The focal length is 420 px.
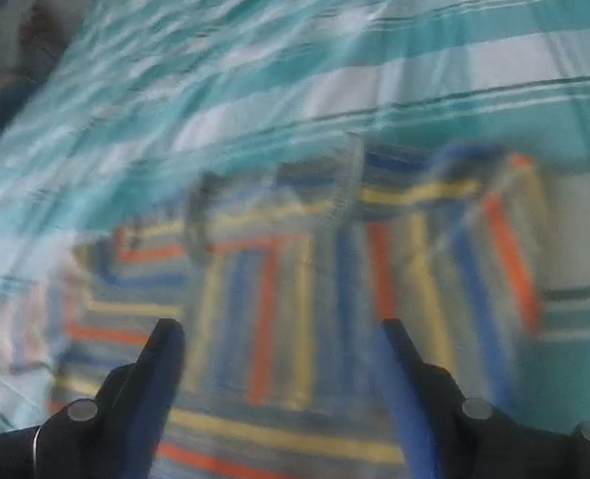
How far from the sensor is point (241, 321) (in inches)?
10.98

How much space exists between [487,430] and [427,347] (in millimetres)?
147

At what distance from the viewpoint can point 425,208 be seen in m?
0.254

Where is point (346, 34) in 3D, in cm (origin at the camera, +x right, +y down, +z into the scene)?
(6.2, -24.0, 44.9)

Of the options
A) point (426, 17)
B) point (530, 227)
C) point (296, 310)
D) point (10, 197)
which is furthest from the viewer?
point (10, 197)

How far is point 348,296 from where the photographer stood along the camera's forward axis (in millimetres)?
251

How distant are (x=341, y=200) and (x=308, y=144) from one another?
78mm

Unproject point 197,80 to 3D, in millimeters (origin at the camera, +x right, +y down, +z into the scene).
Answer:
(-144, -235, 580)

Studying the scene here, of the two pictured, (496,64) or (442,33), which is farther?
(442,33)

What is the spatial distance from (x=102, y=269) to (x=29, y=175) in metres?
0.497

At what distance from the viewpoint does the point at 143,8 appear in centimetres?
115.3

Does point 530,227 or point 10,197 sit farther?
point 10,197

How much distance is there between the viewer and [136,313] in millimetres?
338

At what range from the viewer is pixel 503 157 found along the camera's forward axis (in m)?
0.245

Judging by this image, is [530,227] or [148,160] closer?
[530,227]

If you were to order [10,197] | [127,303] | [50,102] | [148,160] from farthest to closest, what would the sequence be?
1. [50,102]
2. [10,197]
3. [148,160]
4. [127,303]

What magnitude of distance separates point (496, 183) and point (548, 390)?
0.128m

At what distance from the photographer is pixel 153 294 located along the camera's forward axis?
0.341 meters

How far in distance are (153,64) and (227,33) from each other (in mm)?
185

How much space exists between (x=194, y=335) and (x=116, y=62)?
940 millimetres

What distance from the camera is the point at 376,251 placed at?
25.8 centimetres

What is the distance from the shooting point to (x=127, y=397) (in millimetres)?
80

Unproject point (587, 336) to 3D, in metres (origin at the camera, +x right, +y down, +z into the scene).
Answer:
(0.147, 0.050, 0.169)
